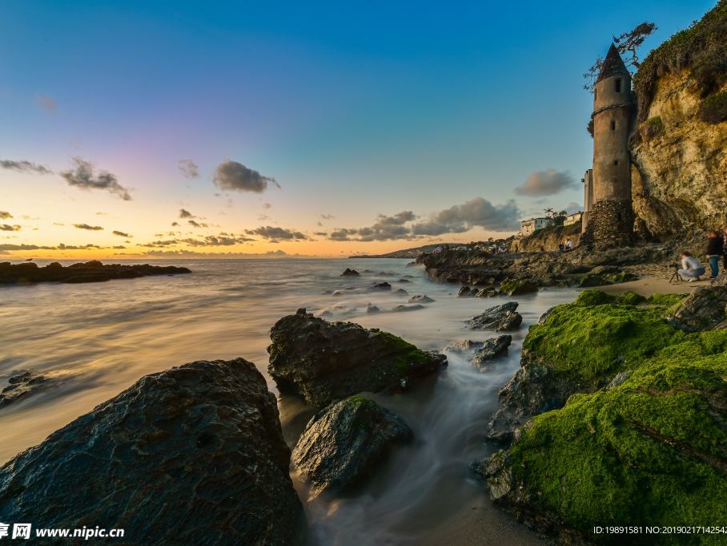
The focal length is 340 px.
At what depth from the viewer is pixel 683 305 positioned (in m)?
4.27

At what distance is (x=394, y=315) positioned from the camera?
12.5 meters

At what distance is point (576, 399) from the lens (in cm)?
290

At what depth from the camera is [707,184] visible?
17.7 m

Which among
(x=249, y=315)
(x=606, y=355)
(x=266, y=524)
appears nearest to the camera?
(x=266, y=524)

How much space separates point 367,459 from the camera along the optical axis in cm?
331

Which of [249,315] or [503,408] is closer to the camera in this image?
[503,408]

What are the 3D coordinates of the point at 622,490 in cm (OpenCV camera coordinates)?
(156, 131, 202)

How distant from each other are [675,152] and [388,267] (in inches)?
2082

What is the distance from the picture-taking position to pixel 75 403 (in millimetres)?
6212

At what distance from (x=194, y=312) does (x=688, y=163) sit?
27540mm

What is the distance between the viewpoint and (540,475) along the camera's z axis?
7.66 ft

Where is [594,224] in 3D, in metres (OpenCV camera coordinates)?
(17.65, -3.70, 25.74)

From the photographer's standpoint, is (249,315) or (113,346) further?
(249,315)

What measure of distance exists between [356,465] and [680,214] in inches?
1062

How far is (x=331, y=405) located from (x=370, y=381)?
955mm

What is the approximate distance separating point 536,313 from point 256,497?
9913 millimetres

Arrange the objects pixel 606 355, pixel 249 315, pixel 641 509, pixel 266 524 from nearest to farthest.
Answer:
pixel 641 509, pixel 266 524, pixel 606 355, pixel 249 315

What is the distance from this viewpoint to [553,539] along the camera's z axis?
7.12 feet

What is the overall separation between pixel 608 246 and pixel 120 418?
2901 centimetres

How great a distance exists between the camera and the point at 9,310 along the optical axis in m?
18.4

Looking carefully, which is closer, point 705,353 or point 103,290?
point 705,353

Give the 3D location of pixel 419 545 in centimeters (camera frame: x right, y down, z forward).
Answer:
(42, 206, 254)
